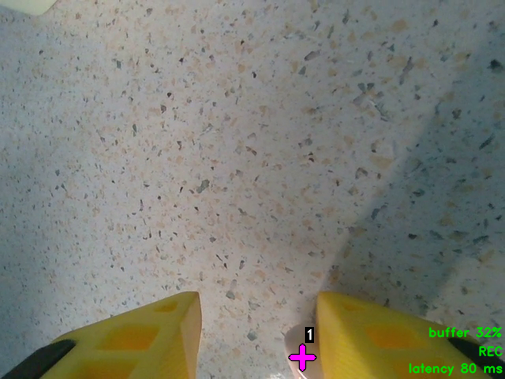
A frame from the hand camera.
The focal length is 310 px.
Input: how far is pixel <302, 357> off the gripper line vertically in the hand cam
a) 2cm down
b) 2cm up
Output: a) 2cm down
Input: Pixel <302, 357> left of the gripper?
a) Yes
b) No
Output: b) No
